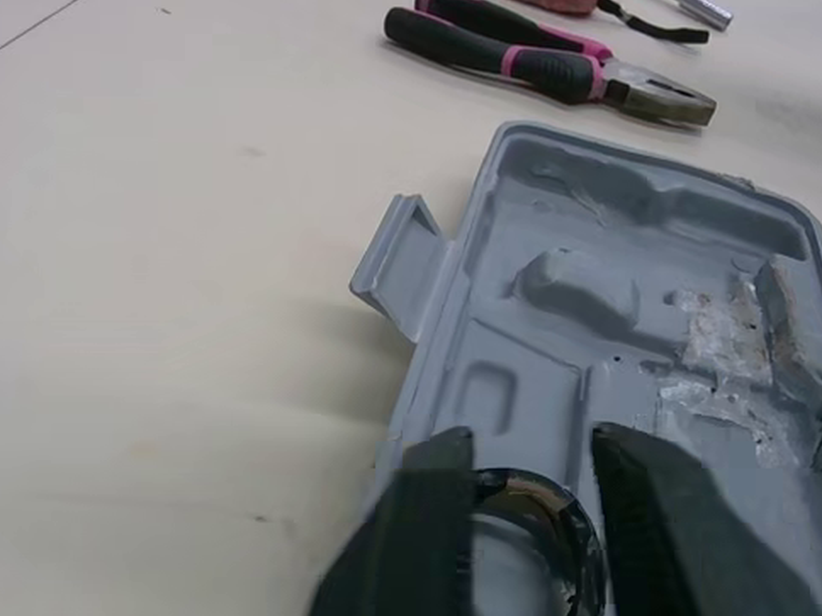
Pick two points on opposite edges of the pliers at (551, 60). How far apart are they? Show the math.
Real size ≈ 15.8 cm
Edge pixels: (394, 8), (712, 114)
Size in pixels = √((712 - 394)² + (114 - 8)²) = 335 px
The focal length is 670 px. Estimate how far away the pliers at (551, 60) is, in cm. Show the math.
Distance from the camera = focal length · real size / size in pixels = 670 · 15.8 / 335 = 31.6 cm
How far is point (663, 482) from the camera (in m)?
0.078
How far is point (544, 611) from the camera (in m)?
0.138
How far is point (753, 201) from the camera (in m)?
0.245
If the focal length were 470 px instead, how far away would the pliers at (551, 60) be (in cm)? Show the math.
Distance from the camera = focal length · real size / size in pixels = 470 · 15.8 / 335 = 22.2 cm
